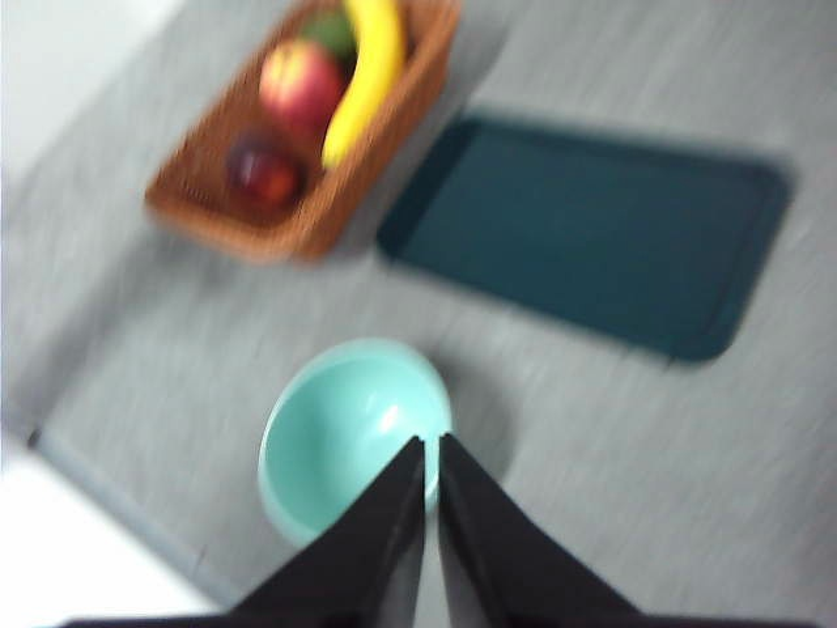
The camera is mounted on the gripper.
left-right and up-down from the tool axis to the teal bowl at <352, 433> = 0.05 m to the left / 0.15 m down
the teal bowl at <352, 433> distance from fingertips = 0.29 m
